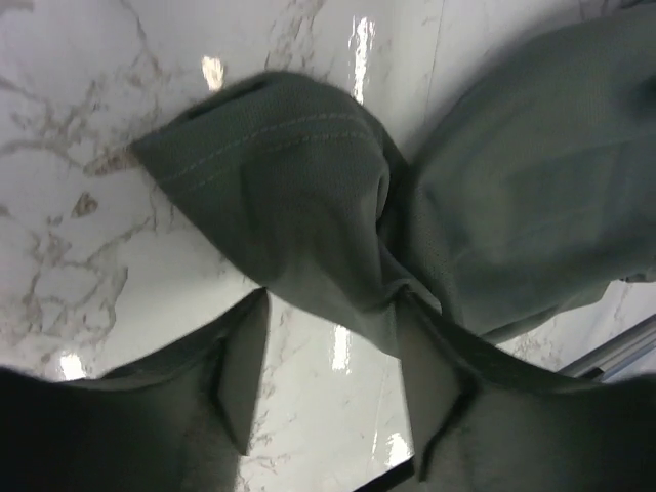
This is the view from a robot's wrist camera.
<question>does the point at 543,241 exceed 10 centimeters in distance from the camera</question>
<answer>yes</answer>
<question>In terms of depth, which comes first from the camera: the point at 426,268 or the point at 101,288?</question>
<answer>the point at 101,288</answer>
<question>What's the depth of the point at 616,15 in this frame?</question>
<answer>roughly 17.8 centimeters</answer>
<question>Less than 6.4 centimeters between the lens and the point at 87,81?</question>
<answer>no</answer>
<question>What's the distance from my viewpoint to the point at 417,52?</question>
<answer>roughly 15.0 centimeters</answer>
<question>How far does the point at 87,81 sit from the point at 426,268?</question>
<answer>roughly 13.1 centimeters</answer>
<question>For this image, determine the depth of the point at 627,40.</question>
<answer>roughly 18.0 centimeters</answer>
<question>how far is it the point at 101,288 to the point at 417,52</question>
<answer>roughly 14.1 centimeters</answer>
